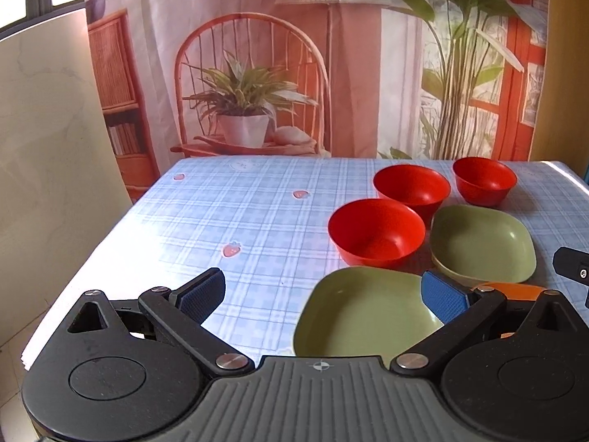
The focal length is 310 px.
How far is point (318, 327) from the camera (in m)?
0.279
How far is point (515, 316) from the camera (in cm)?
8.0
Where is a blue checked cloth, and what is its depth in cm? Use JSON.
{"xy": [246, 216], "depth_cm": 46.7}
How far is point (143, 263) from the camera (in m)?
0.378
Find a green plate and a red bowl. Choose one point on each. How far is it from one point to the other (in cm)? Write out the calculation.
Green plate: at (476, 244), depth: about 37.7 cm
Red bowl: at (376, 233), depth: about 39.9 cm
Difference across the image: about 13.9 cm
Depth difference = 39.9 - 37.7 = 2.2 cm
Straight-line distance = sqrt(difference across the image^2 + depth difference^2) = sqrt(13.9^2 + 2.2^2) = 14.1 cm
